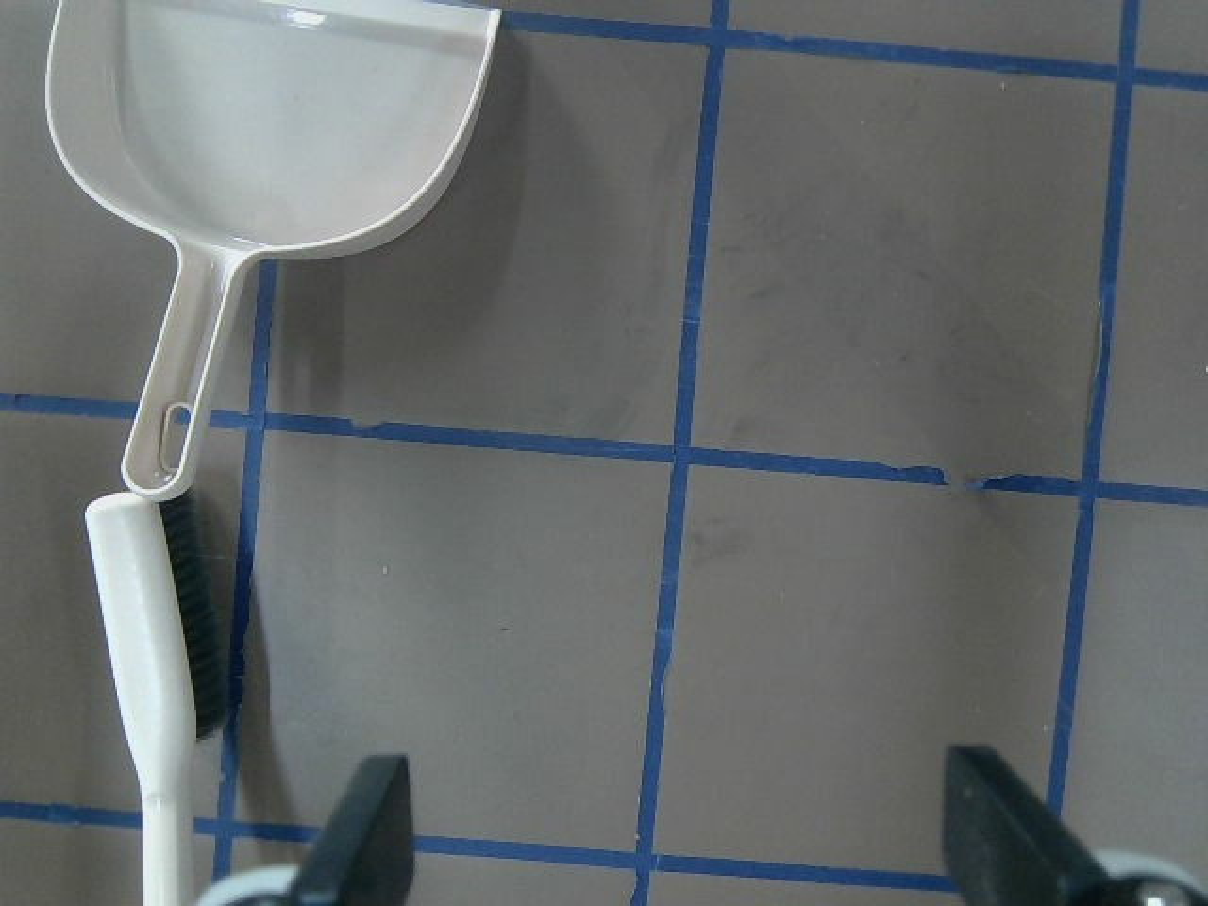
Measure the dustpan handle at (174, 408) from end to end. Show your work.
True span: about 12.7 cm
Edges: (151, 497), (215, 254)
Apparent span = sqrt((215 - 151)^2 + (497 - 254)^2) = 251 px
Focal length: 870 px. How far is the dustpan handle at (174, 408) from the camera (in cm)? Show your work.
Distance = focal length * true span / apparent span = 870 * 12.7 / 251 = 44.0 cm
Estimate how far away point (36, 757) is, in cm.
50.4
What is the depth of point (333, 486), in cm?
50.2
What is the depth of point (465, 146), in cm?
49.3
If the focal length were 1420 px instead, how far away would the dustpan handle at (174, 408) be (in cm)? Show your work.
Distance = focal length * true span / apparent span = 1420 * 12.7 / 251 = 71.8 cm
